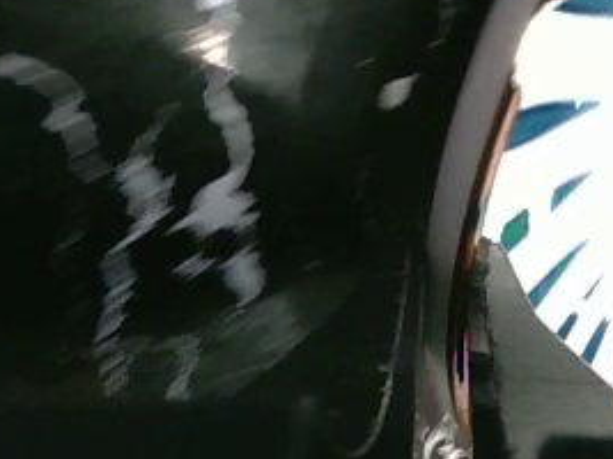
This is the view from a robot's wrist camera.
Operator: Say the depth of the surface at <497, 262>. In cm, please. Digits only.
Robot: 12.7
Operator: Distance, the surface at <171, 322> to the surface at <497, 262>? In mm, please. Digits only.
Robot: 45
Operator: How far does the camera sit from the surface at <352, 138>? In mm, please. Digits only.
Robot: 124
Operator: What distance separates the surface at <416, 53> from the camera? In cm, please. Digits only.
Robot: 12.3
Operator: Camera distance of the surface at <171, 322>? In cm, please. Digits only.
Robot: 12.0
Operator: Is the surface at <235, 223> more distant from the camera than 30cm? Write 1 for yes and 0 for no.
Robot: 0
